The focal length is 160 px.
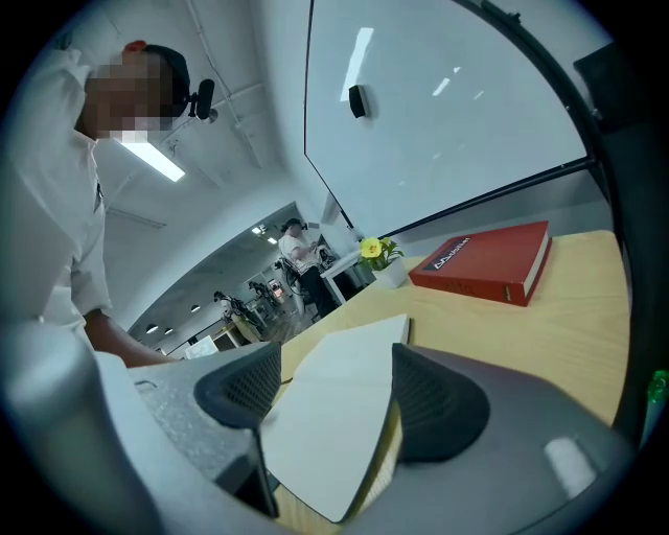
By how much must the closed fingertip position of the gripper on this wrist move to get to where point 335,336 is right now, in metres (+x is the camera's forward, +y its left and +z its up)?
(0.235, -0.011, -0.107)

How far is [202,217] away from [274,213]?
152.3 cm

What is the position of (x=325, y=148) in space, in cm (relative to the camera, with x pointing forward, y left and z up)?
(82.8, 4.5, 70.9)

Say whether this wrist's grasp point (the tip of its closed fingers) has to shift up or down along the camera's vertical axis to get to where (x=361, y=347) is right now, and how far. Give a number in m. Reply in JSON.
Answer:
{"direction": "down", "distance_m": 0.085}

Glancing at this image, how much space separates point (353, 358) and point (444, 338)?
0.460ft

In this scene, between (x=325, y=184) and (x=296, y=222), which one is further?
(x=296, y=222)

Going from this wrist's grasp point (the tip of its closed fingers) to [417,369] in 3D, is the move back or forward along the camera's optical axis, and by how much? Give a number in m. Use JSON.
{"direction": "back", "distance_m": 0.047}

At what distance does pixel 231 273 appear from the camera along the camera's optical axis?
4445 millimetres

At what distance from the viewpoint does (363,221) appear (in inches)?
39.25

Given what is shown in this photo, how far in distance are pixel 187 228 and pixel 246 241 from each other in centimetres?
204.0

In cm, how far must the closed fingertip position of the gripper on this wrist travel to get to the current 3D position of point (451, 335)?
17.5

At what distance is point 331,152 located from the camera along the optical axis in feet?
2.618

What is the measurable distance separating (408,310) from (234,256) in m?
5.278

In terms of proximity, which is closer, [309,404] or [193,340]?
[309,404]

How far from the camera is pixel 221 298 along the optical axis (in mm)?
2911

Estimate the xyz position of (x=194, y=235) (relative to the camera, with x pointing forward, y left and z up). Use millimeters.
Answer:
(2570, 2773, 623)

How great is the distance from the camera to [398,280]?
409mm

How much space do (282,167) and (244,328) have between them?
3.483 metres

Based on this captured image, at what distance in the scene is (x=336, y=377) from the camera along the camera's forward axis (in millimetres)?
215

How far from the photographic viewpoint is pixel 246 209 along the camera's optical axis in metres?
2.738

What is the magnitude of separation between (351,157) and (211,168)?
2.924 m

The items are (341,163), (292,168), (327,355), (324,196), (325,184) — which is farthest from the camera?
(292,168)

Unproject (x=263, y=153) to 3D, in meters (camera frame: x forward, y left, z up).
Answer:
(2.433, 1.276, 2.100)

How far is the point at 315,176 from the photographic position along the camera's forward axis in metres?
1.726

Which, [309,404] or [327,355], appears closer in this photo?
[309,404]

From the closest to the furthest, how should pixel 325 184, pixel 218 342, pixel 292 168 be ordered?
1. pixel 325 184
2. pixel 292 168
3. pixel 218 342

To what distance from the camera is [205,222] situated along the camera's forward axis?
2602mm
